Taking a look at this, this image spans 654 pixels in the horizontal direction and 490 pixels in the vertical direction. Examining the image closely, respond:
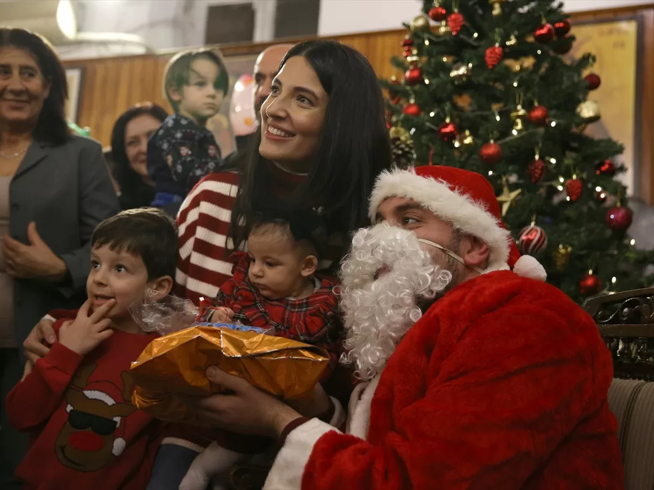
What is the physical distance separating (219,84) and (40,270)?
1.49m

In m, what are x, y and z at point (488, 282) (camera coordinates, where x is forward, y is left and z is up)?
(1.44, -0.35, -0.08)

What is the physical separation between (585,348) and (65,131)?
2103 mm

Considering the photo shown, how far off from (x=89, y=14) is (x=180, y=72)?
112 cm

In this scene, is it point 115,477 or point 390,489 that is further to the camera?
point 115,477

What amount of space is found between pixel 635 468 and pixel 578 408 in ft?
1.39

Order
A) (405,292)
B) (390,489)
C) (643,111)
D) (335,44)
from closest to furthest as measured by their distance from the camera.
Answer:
(390,489) < (405,292) < (335,44) < (643,111)

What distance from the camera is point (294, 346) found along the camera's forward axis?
4.57 feet

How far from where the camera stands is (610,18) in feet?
14.6

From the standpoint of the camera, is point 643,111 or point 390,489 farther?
point 643,111

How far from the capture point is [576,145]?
11.5 ft

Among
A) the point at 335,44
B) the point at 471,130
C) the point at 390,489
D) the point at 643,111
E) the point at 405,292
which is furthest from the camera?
the point at 643,111

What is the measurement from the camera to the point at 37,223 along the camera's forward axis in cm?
246

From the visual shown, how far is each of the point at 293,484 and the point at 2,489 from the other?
144 centimetres

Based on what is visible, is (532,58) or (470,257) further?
(532,58)

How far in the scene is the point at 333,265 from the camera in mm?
1835

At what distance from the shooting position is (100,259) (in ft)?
6.29

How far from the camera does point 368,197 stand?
6.09ft

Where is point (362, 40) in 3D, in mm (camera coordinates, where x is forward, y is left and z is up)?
(4678, -249, 1436)

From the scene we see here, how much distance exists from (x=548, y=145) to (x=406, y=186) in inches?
74.9

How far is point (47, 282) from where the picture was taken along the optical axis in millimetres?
2386

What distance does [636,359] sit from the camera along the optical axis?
1878mm

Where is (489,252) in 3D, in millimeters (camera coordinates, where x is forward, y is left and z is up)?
(1640, -398, -17)
